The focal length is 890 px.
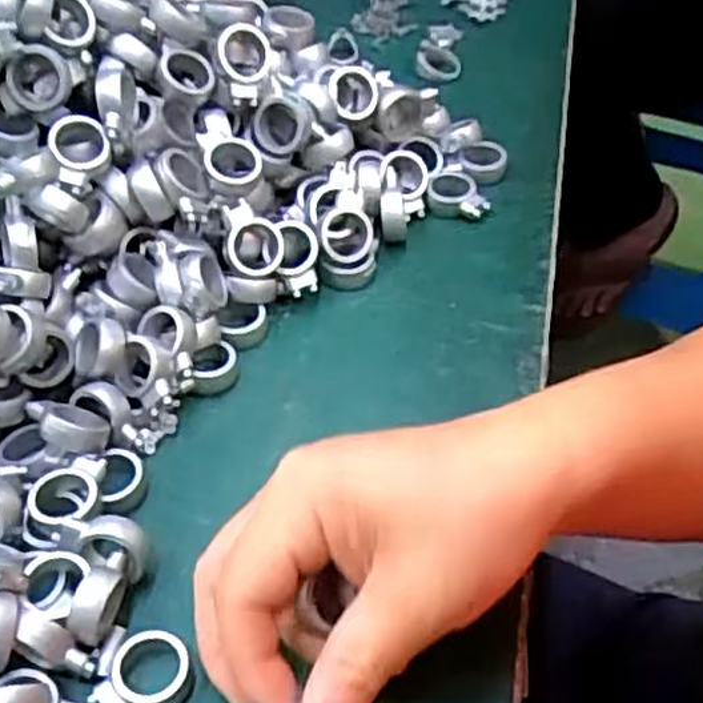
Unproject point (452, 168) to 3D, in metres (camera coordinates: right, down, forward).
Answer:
(0.052, -0.094, 0.475)

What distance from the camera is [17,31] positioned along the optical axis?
0.37 metres

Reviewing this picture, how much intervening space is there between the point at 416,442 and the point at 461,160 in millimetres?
256

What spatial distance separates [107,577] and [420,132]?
0.29 m

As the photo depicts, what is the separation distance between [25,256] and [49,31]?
101 millimetres

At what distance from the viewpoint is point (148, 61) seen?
0.41 m

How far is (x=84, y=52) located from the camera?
0.41 m

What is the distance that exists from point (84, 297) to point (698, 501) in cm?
24.9

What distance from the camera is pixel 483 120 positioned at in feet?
1.69

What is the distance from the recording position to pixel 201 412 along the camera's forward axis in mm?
370

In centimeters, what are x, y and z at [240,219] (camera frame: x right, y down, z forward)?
(-4.9, -5.8, 39.4)

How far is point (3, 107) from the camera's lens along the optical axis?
38.1 centimetres

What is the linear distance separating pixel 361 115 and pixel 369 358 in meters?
0.13

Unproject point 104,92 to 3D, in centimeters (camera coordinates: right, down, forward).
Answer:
(-10.2, -10.6, 36.9)

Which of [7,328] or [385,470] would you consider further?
[7,328]

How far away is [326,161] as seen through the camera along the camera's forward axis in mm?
442

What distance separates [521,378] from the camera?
15.04 inches

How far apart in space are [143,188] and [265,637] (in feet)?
0.69

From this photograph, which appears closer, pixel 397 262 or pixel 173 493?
pixel 173 493

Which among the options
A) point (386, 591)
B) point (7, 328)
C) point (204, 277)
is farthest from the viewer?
point (204, 277)

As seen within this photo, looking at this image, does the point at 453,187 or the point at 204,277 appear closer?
the point at 204,277

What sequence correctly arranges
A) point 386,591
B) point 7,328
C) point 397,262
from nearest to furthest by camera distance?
1. point 386,591
2. point 7,328
3. point 397,262

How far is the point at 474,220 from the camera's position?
0.46 meters
